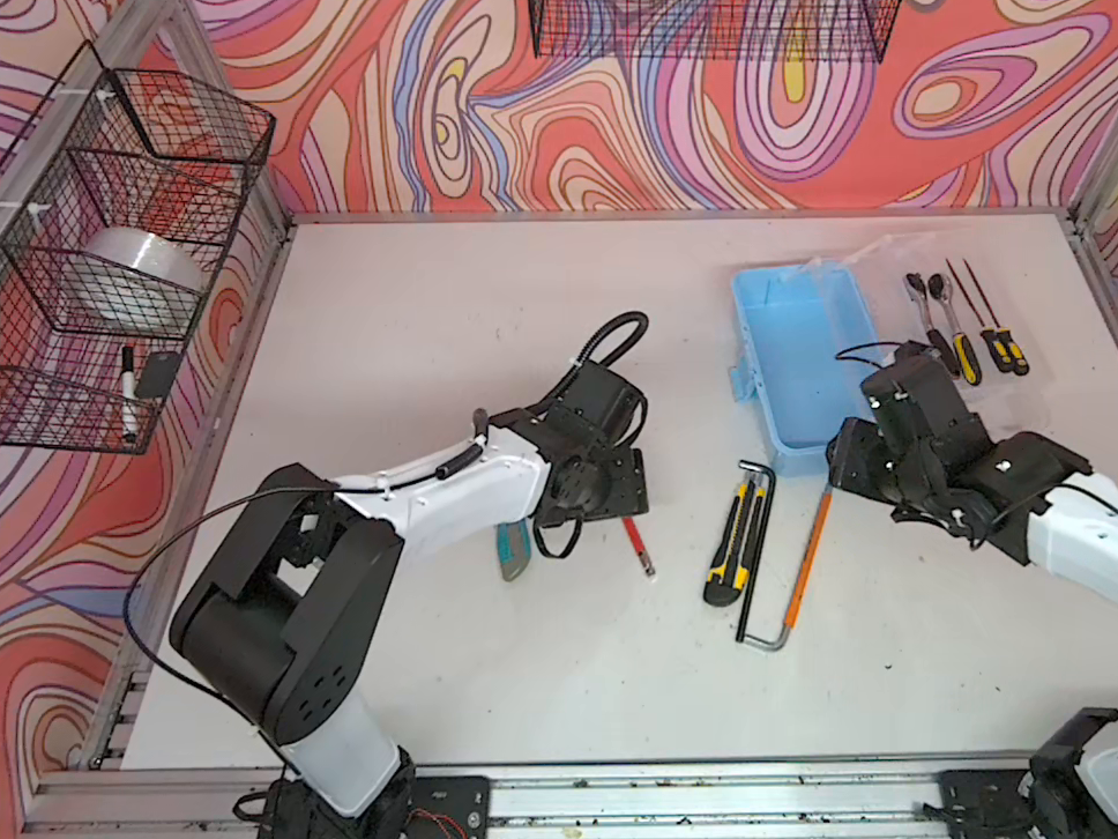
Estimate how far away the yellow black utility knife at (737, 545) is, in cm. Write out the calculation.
True size: about 13.8 cm
Opposite edges: (720, 606), (754, 484)
Apparent size = sqrt((754 - 720)^2 + (606 - 484)^2) = 127 px
Focal length: about 850 px
Depth = focal length * true size / apparent size = 850 * 13.8 / 127 = 92.4 cm
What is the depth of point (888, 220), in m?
1.26
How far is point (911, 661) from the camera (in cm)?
85.1
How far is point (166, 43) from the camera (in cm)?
99.8
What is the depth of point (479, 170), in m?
1.22
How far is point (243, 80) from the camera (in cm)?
108.0
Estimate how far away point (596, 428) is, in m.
0.73
